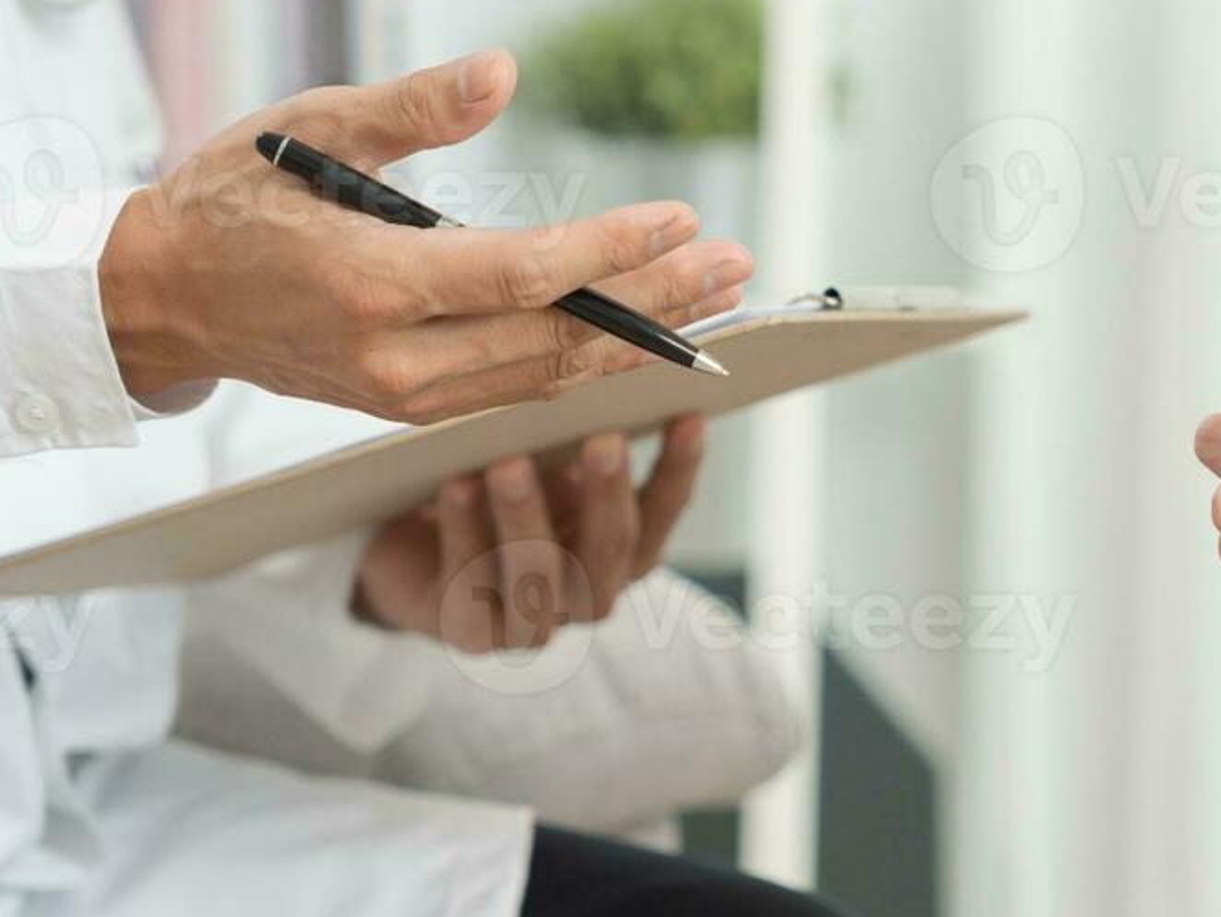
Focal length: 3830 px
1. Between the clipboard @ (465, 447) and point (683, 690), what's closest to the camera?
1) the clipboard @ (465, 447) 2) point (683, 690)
1)
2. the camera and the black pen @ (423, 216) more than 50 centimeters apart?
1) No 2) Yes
2)
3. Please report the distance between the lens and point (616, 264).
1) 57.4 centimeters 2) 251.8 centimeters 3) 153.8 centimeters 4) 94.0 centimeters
4)
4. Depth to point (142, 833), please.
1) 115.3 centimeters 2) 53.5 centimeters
1)
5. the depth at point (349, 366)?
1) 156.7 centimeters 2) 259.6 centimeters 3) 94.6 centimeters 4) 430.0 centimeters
3)
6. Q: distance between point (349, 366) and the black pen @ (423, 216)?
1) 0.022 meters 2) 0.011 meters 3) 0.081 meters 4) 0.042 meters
4)
